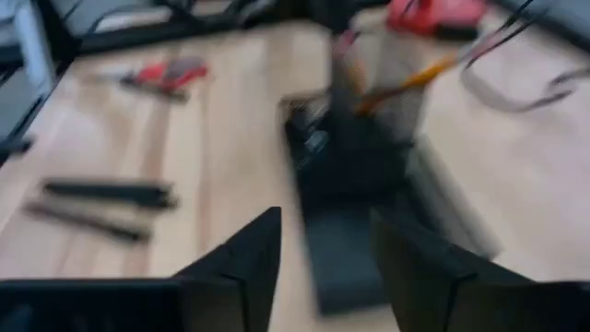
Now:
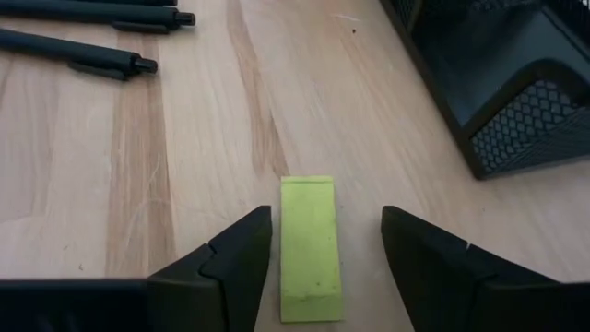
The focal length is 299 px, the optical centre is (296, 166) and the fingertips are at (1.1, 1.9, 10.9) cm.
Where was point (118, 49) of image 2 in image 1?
[134, 223]
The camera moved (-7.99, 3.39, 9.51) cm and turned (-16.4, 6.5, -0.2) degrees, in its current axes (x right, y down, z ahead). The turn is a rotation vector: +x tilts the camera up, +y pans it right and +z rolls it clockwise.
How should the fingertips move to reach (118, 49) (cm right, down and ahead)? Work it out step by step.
Same point in image 1: (134, 223)
Lens distortion: small
Without the rotation = (134, 223) rotated by (16.4, -6.5, 0.2) degrees = (90, 137)
Parallax in y = 137 - 49 = 88 px
Pixels from centre = 137 - 166 = -29 px
Depth = (focal length * move down - pixels from centre * move ahead) / parallax = (299 * 3.39 - (-29) * 9.51) / 88 = (1013.61 - (-275.79)) / 88 = 1289.4 / 88 = 14.7 cm
Right of the camera: about -8.9 cm
Down from the camera: about -5.8 cm
From the fingertips = (right, down, depth) - fingertips = (-8.9, -5.8, 14.7) - (1.1, 1.9, 10.9) = (-10.0, -7.7, 3.8) cm
Would closing now pinch that exact spot? no
